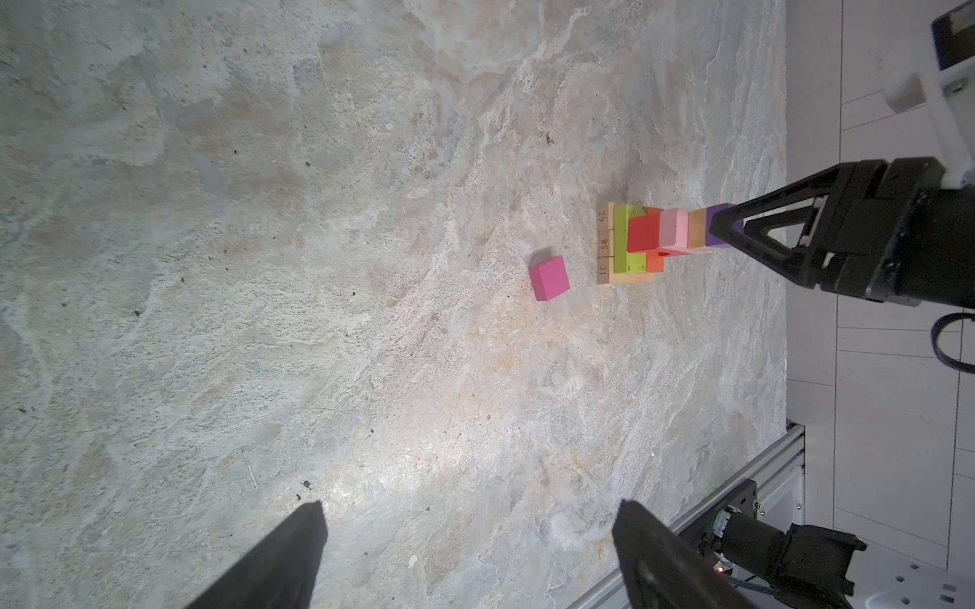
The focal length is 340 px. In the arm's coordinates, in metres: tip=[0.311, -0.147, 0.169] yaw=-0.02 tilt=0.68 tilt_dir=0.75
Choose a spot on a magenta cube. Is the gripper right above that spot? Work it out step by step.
Magenta cube: at (550, 275)
Spot straight below the gripper: (348, 401)
Offset right in the picture ≈ 0.165 m
Offset up in the picture ≈ 0.088 m
Picture right, in the arm's axes = (cos(yaw), sin(yaw)) = (cos(-0.02), sin(-0.02)) = (1.000, -0.020)
Picture up, in the arm's axes = (-sin(yaw), cos(yaw)) = (0.020, 1.000)
Move = offset right × picture right + offset up × picture up = 0.165 × (1.000, -0.020) + 0.088 × (0.020, 1.000) = (0.167, 0.085) m
Goal = tip + move = (0.311, -0.147) + (0.167, 0.085) = (0.478, -0.062) m
Length of the move = √(0.167² + 0.085²) = 0.187 m
Lined up (within 0.02 m)? 0.187 ≥ 0.02, so no
